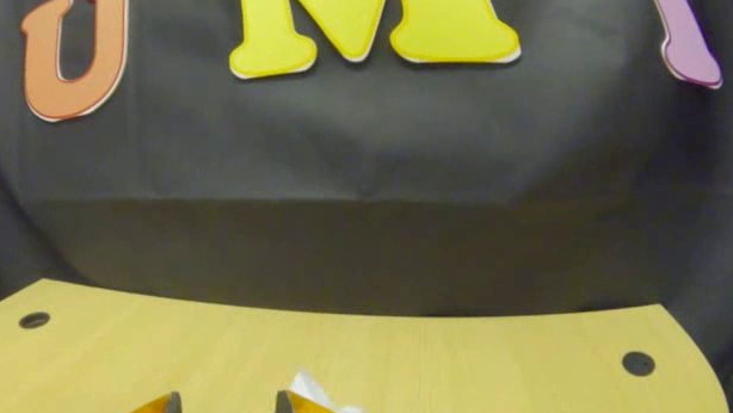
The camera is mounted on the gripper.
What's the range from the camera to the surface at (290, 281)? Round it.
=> 45 centimeters
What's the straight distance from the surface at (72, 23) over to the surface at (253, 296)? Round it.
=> 58 centimeters
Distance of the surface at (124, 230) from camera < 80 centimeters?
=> Yes
